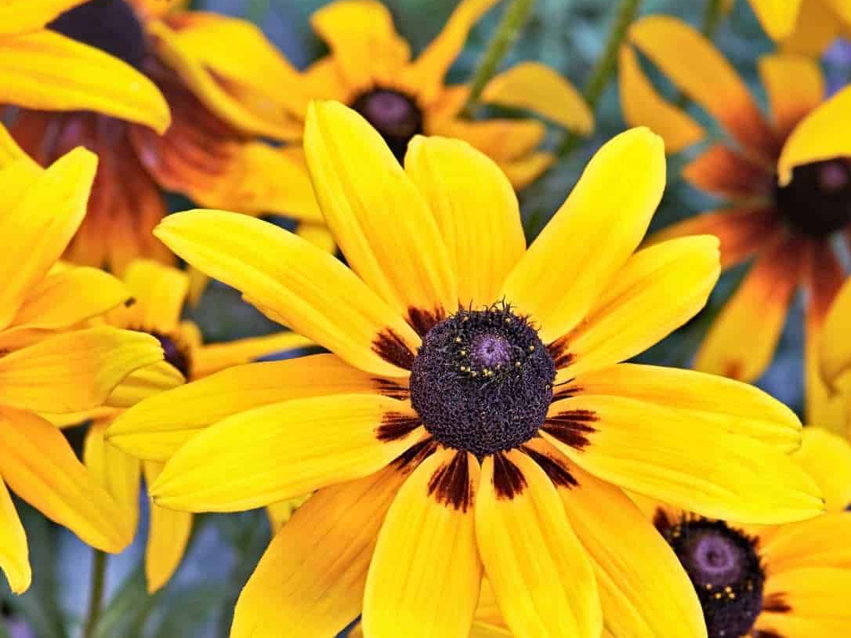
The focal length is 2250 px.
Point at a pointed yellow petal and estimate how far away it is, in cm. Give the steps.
Location: (681, 458)
Edges: (548, 416), (821, 506)
Size in pixels = √((821 - 548)² + (506 - 416)²) = 287 px
Actual size ≈ 3.5 cm
Depth = focal length · actual size / size in pixels = 2250 · 3.5 / 287 = 27.4 cm
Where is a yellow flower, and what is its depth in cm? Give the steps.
Location: (382, 78)
Edges: (171, 41), (588, 108)
Size in pixels = √((588 - 171)² + (108 - 41)²) = 422 px
Actual size ≈ 7.6 cm
Depth = focal length · actual size / size in pixels = 2250 · 7.6 / 422 = 40.5 cm
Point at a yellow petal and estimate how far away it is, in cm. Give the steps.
Location: (223, 400)
Edges: (108, 435), (404, 387)
Size in pixels = √((404 - 108)² + (435 - 387)²) = 300 px
Actual size ≈ 3.7 cm
Depth = focal length · actual size / size in pixels = 2250 · 3.7 / 300 = 27.8 cm
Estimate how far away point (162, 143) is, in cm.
38.5
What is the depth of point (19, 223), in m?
0.29
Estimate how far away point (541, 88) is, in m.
0.40
